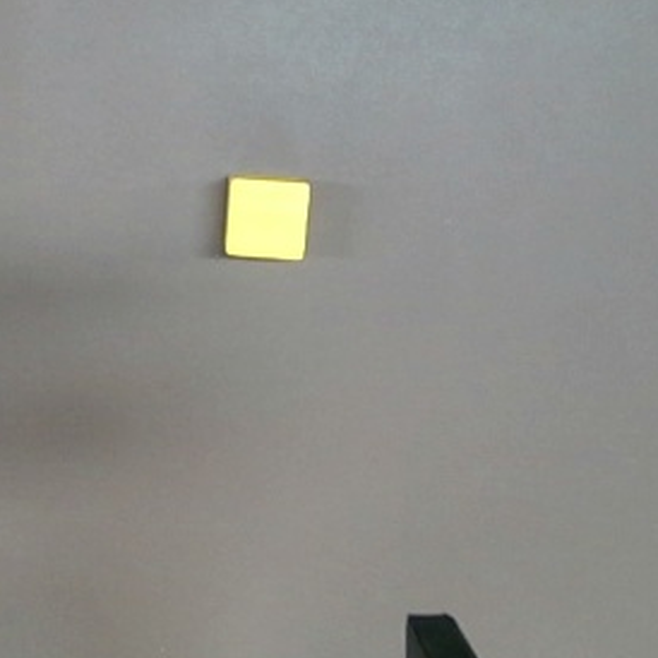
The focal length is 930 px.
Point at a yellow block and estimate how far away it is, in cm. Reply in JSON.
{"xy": [267, 207], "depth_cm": 59.2}
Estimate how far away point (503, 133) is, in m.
0.624
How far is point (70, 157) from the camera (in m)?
0.630
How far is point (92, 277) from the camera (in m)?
0.645
